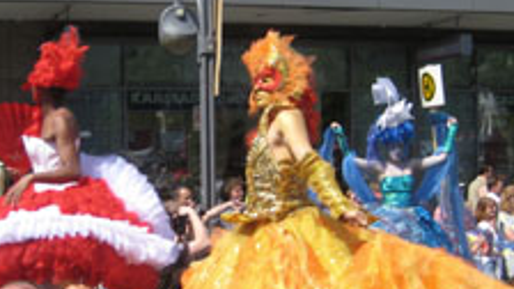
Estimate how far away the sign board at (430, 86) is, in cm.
903.9
